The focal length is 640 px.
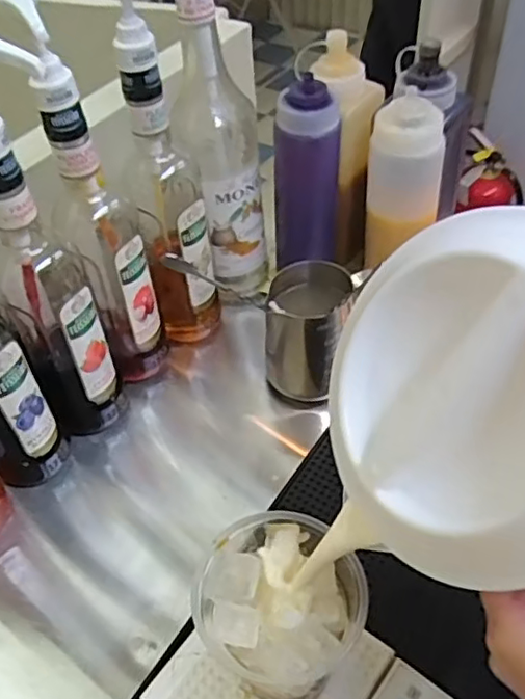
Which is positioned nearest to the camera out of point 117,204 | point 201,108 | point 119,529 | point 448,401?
point 448,401

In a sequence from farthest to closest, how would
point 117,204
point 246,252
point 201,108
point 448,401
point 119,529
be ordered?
point 119,529 → point 246,252 → point 201,108 → point 117,204 → point 448,401

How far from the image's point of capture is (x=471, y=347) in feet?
0.901

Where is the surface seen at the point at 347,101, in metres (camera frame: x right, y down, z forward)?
(0.082, -0.240, 0.635)

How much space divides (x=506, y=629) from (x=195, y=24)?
51.4 centimetres

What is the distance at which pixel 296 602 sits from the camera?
0.348 metres

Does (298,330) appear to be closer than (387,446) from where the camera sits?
No

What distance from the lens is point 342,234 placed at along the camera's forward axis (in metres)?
0.734

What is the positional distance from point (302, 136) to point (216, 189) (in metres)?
0.098

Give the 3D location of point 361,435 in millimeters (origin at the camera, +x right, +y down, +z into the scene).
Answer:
(47, 41, 309)

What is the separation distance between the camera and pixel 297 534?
0.372 m

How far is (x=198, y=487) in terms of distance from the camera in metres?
0.900

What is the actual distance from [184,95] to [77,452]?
0.358 m

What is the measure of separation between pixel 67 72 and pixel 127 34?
6.2cm

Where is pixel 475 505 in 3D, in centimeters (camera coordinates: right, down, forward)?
(8.6, 6.3, 26.2)

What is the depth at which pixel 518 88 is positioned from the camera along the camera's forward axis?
4.701ft

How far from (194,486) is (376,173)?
501mm

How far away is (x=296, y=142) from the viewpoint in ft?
1.982

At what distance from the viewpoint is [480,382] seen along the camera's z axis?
0.270 m

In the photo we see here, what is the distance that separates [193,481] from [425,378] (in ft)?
2.096

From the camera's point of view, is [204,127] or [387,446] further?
[204,127]

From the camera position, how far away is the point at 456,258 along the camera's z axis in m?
0.279

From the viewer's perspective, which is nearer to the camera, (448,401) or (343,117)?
(448,401)
